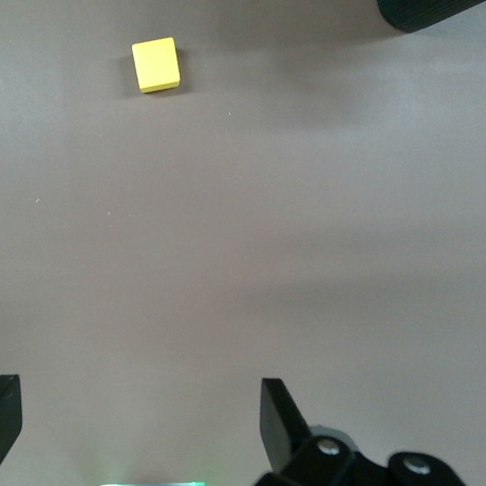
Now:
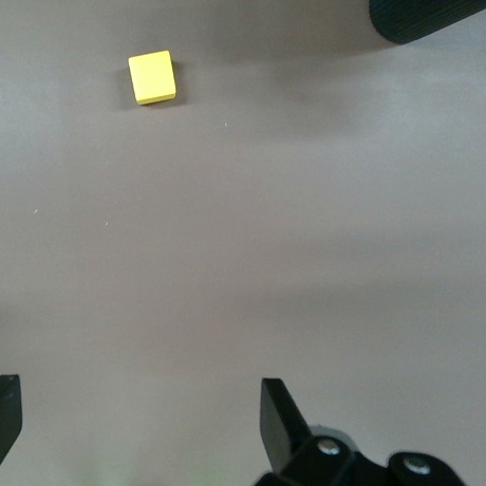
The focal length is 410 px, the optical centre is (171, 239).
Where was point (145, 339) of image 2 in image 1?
[147, 330]
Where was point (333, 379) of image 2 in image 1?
[334, 371]
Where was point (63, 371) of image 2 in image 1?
[65, 361]
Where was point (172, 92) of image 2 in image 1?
[176, 80]
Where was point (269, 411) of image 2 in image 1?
on the gripper
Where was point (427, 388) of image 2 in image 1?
[428, 379]
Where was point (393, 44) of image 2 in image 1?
[400, 33]
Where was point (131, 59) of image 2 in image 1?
[134, 46]
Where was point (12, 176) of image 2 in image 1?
[13, 165]
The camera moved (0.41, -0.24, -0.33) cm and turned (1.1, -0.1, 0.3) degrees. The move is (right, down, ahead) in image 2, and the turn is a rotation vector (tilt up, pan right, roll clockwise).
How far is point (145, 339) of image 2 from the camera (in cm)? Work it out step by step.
In image 1: (147, 330)
Lens distortion: small
Without the rotation = (147, 330) rotated by (-1.1, 0.1, -0.3) degrees = (148, 338)
Parallax in x = 148 - 145 = 3 px, too small to triangulate
Estimated depth ≈ 60.7 cm
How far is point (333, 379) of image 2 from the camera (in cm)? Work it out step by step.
In image 1: (334, 371)
Lens distortion: small
Without the rotation = (334, 371) rotated by (-1.1, 0.1, -0.3) degrees = (337, 379)
Parallax in x = 337 - 333 = 4 px, too small to triangulate
Estimated depth ≈ 62.4 cm
